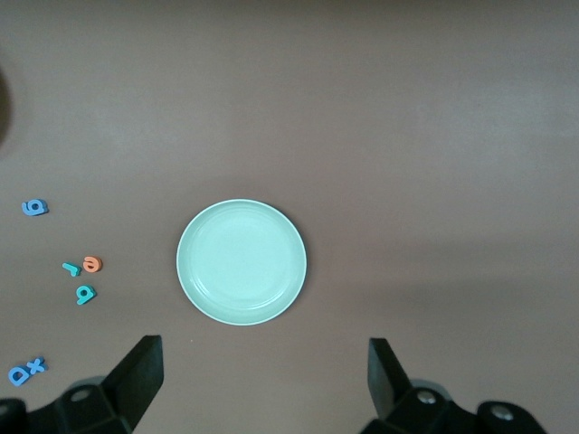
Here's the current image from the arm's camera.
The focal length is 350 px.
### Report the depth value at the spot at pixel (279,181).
Roughly 0.545 m.

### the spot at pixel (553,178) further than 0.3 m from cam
Yes

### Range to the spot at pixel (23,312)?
The depth is 0.578 m.

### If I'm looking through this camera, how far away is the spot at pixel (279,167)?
The depth is 0.543 m.

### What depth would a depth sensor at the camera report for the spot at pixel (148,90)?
0.531 m.

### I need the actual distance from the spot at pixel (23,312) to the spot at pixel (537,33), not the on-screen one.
Straight line: 0.922 m.

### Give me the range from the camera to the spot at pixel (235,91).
Its depth is about 0.530 m.

